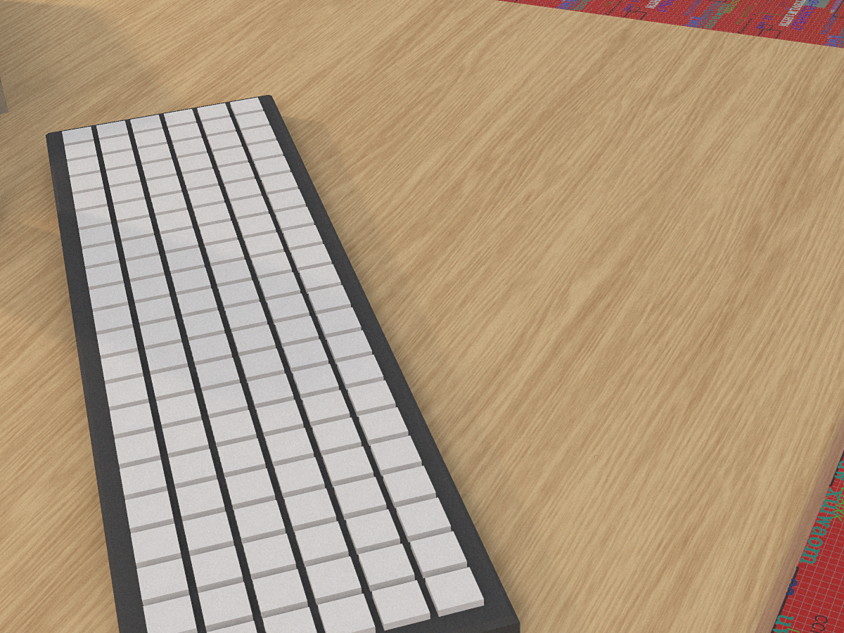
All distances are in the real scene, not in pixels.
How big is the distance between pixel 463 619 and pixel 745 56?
1.631 feet

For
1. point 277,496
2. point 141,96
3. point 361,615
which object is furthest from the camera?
point 141,96

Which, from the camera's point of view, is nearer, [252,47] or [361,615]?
[361,615]

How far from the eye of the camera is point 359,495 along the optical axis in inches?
20.61

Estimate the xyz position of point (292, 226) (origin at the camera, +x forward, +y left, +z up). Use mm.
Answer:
(688, 63, 44)

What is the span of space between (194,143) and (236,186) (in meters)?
0.058

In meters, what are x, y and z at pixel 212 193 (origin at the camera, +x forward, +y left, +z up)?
(0.719, 0.106, 0.062)

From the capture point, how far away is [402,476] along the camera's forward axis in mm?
531

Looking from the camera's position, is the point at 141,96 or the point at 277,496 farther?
the point at 141,96

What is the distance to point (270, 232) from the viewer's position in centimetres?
68.6

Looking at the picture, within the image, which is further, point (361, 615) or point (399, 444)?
point (399, 444)

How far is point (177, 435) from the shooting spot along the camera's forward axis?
1.833 feet

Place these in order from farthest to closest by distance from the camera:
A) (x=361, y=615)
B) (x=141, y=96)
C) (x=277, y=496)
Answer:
(x=141, y=96) > (x=277, y=496) > (x=361, y=615)

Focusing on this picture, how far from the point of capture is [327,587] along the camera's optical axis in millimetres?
486

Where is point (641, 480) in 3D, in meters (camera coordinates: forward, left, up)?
(0.547, -0.085, -0.063)

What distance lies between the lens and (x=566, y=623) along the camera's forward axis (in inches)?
19.23

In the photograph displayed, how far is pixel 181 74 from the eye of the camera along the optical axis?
0.882m

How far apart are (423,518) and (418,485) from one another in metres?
0.018

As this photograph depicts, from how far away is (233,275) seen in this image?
65.4 centimetres

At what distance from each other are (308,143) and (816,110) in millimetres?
286

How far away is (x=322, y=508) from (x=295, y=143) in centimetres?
32.6

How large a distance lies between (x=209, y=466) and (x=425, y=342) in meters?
0.130

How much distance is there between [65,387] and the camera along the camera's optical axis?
61.8cm
